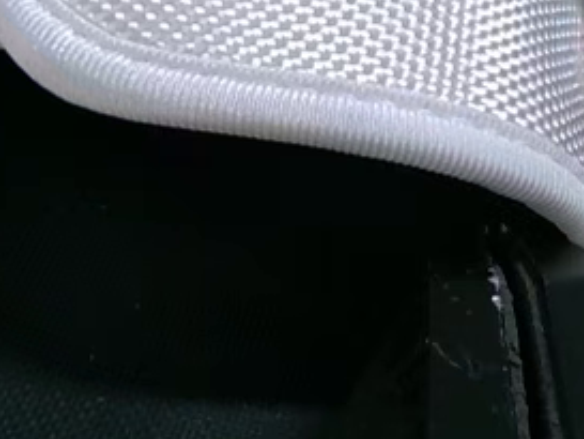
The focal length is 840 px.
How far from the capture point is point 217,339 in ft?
0.315

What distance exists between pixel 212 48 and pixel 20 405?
0.043 metres

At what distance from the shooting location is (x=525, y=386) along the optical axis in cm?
6.3

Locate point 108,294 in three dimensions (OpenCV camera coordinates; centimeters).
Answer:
(-2.0, 0.8, 9.9)

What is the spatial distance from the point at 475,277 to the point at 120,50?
0.038 meters

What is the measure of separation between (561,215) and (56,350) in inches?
2.20

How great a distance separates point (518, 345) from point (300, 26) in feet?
0.114

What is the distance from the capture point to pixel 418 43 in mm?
78

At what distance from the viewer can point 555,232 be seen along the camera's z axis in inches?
3.13

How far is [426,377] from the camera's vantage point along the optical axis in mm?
65

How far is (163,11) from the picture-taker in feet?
0.257

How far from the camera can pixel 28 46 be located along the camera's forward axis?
0.256 ft

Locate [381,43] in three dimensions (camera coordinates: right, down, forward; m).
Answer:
(0.008, -0.016, 0.077)

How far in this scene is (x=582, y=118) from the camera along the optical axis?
86 mm

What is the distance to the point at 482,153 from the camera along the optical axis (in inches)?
2.92

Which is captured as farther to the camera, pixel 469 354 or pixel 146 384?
pixel 146 384

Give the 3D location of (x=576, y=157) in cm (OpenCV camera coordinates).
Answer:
(2.8, -0.6, 8.1)
